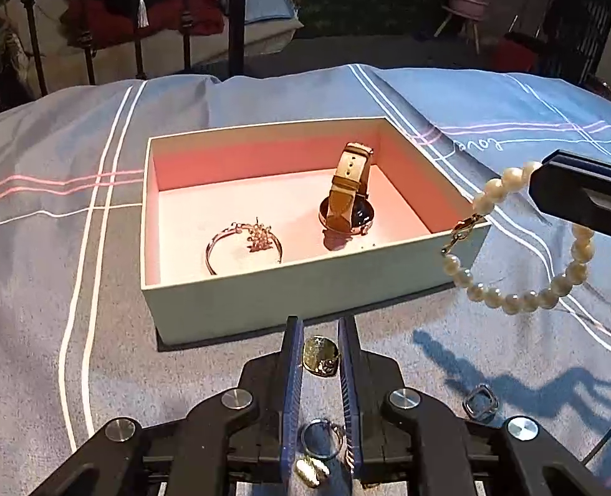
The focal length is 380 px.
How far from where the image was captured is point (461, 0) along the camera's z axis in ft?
7.38

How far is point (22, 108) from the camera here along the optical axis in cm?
35.6

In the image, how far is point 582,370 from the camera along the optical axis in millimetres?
178

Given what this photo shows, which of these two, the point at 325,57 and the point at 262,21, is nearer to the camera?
the point at 262,21

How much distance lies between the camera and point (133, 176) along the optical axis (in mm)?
299

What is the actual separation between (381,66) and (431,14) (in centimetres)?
113.3

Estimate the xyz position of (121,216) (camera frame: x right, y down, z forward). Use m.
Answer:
(-0.138, -0.022, 0.263)

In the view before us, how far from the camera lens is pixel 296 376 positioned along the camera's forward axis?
95mm

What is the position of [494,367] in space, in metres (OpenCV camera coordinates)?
(0.104, 0.068, 0.188)

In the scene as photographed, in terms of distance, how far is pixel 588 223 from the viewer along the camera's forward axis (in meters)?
0.10

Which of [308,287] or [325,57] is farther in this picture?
[325,57]

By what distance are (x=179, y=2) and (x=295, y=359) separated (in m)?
1.44

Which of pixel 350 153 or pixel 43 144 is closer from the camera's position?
pixel 350 153

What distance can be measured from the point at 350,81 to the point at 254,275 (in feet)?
1.23

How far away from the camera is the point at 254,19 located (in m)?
1.21

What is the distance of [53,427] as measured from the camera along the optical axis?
0.467ft

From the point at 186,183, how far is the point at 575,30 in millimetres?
2929
